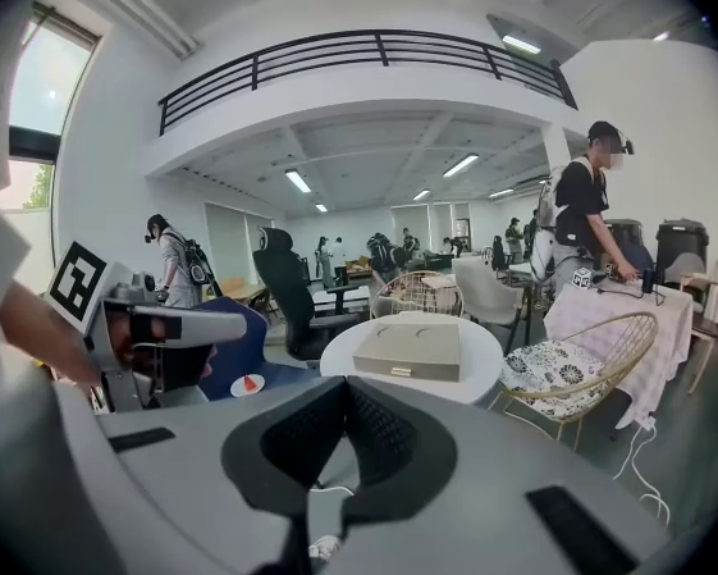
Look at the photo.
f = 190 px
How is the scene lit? It is lit by daylight from a window at the left and by ceiling lights.
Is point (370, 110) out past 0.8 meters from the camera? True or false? true
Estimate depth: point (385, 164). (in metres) about 3.58 meters
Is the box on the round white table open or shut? Shut
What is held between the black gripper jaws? Nothing
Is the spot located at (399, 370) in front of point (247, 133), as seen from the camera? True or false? true
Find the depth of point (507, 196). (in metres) about 4.86 meters
